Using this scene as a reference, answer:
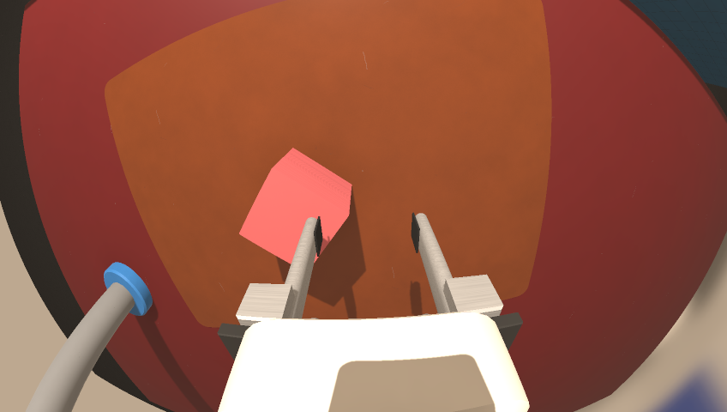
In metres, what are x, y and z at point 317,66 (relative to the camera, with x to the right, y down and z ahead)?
(-0.036, -0.109, 0.194)

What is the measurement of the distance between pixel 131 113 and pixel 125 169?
0.215 ft

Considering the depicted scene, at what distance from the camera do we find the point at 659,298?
35.4 cm

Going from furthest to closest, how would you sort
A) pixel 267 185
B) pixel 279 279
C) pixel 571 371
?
1. pixel 571 371
2. pixel 279 279
3. pixel 267 185

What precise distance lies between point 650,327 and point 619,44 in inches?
30.66

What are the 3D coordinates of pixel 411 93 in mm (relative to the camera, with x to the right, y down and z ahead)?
(38, -89, 204)

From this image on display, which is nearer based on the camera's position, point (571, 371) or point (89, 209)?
point (89, 209)

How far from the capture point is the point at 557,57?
0.602 feet

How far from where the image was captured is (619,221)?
0.848 ft

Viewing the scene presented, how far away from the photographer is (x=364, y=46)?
0.188m

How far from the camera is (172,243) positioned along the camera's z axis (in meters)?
0.263

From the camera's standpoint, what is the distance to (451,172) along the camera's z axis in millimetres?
232

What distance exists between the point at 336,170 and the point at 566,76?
0.781ft

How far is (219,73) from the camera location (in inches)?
7.57

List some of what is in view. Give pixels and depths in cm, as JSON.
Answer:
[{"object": "cube", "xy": [295, 202], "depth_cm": 17.8}]

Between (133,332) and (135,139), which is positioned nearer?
(135,139)

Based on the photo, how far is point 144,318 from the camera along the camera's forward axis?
12.96 inches

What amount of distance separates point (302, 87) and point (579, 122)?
0.267 m
